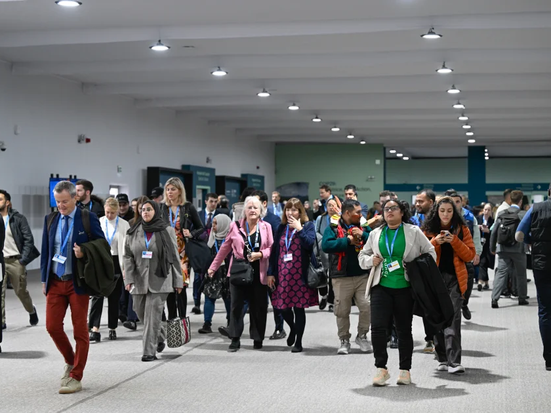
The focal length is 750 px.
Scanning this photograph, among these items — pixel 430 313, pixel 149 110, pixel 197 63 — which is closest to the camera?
pixel 430 313

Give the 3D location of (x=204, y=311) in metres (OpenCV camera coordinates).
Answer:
(-0.82, 1.23, 8.80)

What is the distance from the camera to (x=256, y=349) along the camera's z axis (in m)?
7.70

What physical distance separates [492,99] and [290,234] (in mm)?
12201

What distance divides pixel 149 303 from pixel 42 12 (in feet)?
17.9

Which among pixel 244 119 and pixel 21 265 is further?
pixel 244 119

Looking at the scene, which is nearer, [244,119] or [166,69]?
[166,69]

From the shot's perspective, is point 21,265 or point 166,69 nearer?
point 21,265

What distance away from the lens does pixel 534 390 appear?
5792 millimetres

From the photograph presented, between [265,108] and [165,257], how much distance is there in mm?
14449

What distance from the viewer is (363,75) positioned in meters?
15.3

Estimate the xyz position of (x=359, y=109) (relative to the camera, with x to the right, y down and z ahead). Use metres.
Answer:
(2.37, -2.72, 21.21)

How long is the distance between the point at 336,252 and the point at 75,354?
2693 mm

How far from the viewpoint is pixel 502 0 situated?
9657mm

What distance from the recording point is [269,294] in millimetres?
7906

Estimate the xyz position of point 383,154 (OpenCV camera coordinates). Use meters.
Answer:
(4.51, -2.18, 31.52)

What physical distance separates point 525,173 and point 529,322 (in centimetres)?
2789

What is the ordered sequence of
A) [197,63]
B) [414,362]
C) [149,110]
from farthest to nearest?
1. [149,110]
2. [197,63]
3. [414,362]

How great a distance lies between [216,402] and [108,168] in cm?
1367

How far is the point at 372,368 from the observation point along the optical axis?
6678 mm

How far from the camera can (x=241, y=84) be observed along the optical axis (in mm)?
16602

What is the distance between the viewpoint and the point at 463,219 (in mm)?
6698

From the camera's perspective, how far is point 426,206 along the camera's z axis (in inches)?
288
